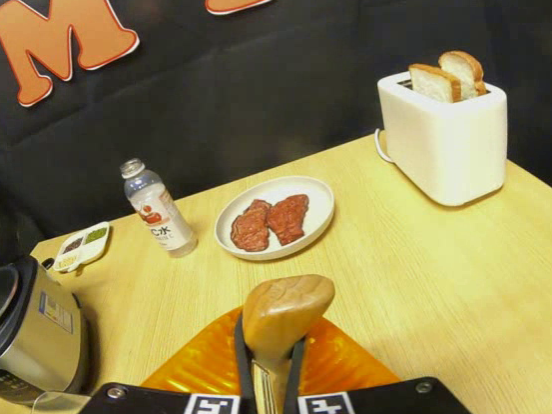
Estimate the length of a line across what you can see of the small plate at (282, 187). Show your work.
True size: about 20.8 cm
Edges: (222, 246), (332, 191)
Size in pixels = sqrt((332 - 222)^2 + (246 - 191)^2) = 123 px
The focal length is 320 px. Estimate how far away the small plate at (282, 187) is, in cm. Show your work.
Depth = focal length * true size / size in pixels = 320 * 20.8 / 123 = 54.1 cm
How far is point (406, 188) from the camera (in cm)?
47.7
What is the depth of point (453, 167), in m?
0.354
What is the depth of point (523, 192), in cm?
34.7
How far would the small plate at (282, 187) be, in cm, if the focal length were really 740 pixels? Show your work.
Depth = focal length * true size / size in pixels = 740 * 20.8 / 123 = 125.1 cm
